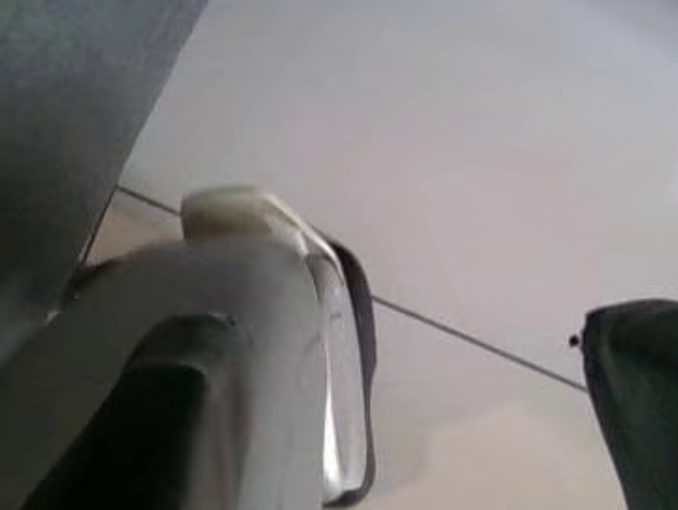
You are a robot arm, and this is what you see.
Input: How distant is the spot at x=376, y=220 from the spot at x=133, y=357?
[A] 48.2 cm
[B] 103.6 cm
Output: [A]
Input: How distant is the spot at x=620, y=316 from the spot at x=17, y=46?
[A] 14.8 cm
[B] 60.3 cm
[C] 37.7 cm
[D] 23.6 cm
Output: [D]
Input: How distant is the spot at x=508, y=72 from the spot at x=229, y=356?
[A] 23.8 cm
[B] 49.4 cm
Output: [B]
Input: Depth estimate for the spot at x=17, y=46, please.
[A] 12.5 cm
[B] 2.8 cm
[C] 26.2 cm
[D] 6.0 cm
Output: [C]
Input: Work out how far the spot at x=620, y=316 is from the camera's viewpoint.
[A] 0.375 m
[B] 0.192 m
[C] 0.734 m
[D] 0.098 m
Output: [D]
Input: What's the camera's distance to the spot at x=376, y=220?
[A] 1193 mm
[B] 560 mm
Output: [B]
